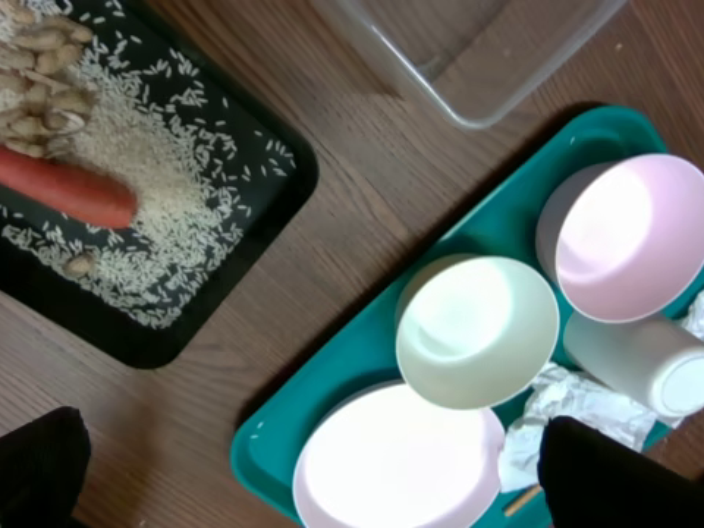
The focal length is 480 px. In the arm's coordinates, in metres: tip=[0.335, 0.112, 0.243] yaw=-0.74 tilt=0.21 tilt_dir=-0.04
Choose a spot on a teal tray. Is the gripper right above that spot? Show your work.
Teal tray: pixel (609, 134)
Spot straight below the gripper: (258, 200)
Error right in the image ≈ 0.253 m
Error up in the image ≈ 0.044 m
Image right, in the arm's axes = (cos(yaw), sin(yaw)) = (cos(-0.74), sin(-0.74)) = (0.738, -0.674)
Image up, in the arm's axes = (-sin(yaw), cos(yaw)) = (0.674, 0.738)
Move = error right × image right + error up × image up = 0.253 × (0.738, -0.674) + 0.044 × (0.674, 0.738) = (0.216, -0.138) m
Goal = tip + move = (0.335, 0.112) + (0.216, -0.138) = (0.551, -0.026) m
Distance to move = √(0.216² + (-0.138)²) = 0.256 m
Lined up (within 0.02 m)? 0.256 ≥ 0.02, so no
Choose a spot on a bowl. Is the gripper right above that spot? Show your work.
Bowl: pixel (628, 219)
Spot straight below the gripper: (258, 200)
Error right in the image ≈ 0.277 m
Error up in the image ≈ -0.018 m
Image right, in the arm's axes = (cos(yaw), sin(yaw)) = (cos(-0.74), sin(-0.74)) = (0.738, -0.674)
Image up, in the arm's axes = (-sin(yaw), cos(yaw)) = (0.674, 0.738)
Move = error right × image right + error up × image up = 0.277 × (0.738, -0.674) + (-0.018) × (0.674, 0.738) = (0.192, -0.200) m
Goal = tip + move = (0.335, 0.112) + (0.192, -0.200) = (0.527, -0.088) m
Distance to move = √(0.192² + (-0.200)²) = 0.277 m
Lined up (within 0.02 m)? 0.277 ≥ 0.02, so no
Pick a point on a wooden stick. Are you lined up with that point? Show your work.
Wooden stick: pixel (521, 499)
Spot straight below the gripper: (258, 200)
Error right in the image ≈ 0.240 m
Error up in the image ≈ -0.293 m
Image right, in the arm's axes = (cos(yaw), sin(yaw)) = (cos(-0.74), sin(-0.74)) = (0.738, -0.674)
Image up, in the arm's axes = (-sin(yaw), cos(yaw)) = (0.674, 0.738)
Move = error right × image right + error up × image up = 0.240 × (0.738, -0.674) + (-0.293) × (0.674, 0.738) = (-0.020, -0.378) m
Goal = tip + move = (0.335, 0.112) + (-0.020, -0.378) = (0.315, -0.266) m
Distance to move = √((-0.020)² + (-0.378)²) = 0.379 m
Lined up (within 0.02 m)? 0.379 ≥ 0.02, so no
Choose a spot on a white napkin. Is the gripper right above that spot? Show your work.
White napkin: pixel (569, 395)
Spot straight below the gripper: (258, 200)
Error right in the image ≈ 0.241 m
Error up in the image ≈ -0.156 m
Image right, in the arm's axes = (cos(yaw), sin(yaw)) = (cos(-0.74), sin(-0.74)) = (0.738, -0.674)
Image up, in the arm's axes = (-sin(yaw), cos(yaw)) = (0.674, 0.738)
Move = error right × image right + error up × image up = 0.241 × (0.738, -0.674) + (-0.156) × (0.674, 0.738) = (0.073, -0.278) m
Goal = tip + move = (0.335, 0.112) + (0.073, -0.278) = (0.408, -0.166) m
Distance to move = √(0.073² + (-0.278)²) = 0.287 m
Lined up (within 0.02 m)? 0.287 ≥ 0.02, so no
